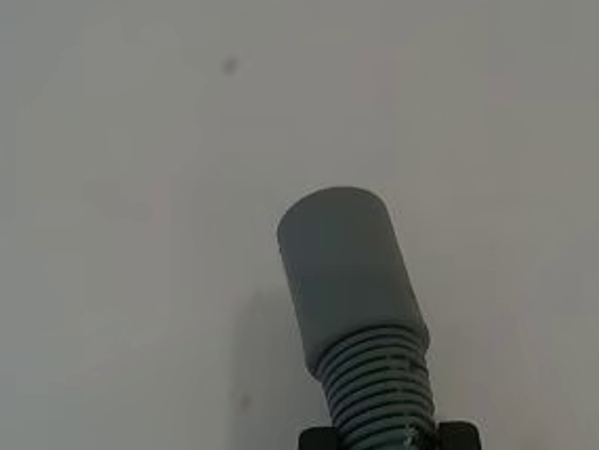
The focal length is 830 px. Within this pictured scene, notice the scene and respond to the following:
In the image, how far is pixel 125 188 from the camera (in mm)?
238

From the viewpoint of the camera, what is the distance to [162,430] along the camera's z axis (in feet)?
0.676

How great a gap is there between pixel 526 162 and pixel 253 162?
75 mm

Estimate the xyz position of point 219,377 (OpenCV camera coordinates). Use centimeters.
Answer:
(-2.0, 3.9, 20.9)

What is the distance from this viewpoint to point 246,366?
0.209 meters

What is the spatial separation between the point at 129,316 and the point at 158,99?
0.220 ft

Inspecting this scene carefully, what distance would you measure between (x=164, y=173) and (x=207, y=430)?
0.075 metres

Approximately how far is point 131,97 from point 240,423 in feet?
0.343

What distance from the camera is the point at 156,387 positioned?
21.1 cm

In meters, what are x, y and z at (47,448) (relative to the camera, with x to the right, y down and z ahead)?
(-0.064, 0.057, 0.209)

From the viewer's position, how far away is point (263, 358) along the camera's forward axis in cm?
21.0

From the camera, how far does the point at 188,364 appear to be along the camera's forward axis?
0.212 m

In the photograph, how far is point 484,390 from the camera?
19.7cm

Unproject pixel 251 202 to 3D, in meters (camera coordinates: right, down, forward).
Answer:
(-0.013, -0.006, 0.229)

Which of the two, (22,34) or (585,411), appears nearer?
(585,411)

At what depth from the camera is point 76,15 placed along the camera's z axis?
0.268 m

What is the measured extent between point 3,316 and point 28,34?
94 mm

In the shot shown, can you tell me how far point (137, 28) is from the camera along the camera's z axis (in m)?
0.261

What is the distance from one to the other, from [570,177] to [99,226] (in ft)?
0.423
